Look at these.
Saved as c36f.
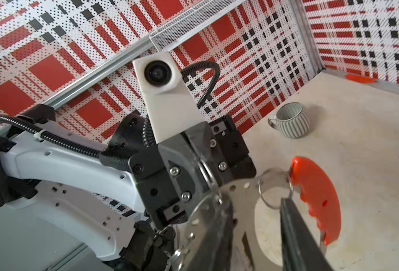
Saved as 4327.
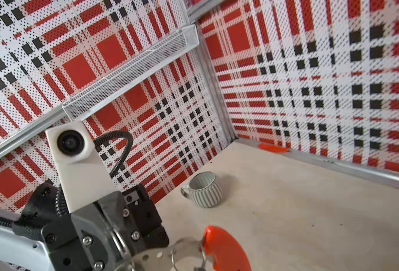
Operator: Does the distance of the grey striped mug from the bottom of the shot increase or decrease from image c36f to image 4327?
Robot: decrease
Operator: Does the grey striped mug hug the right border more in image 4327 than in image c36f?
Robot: no
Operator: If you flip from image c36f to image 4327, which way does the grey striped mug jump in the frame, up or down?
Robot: down
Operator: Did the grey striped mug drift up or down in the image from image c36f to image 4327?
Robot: down
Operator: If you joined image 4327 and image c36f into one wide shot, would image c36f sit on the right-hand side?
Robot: no
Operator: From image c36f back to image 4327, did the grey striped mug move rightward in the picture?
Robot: no
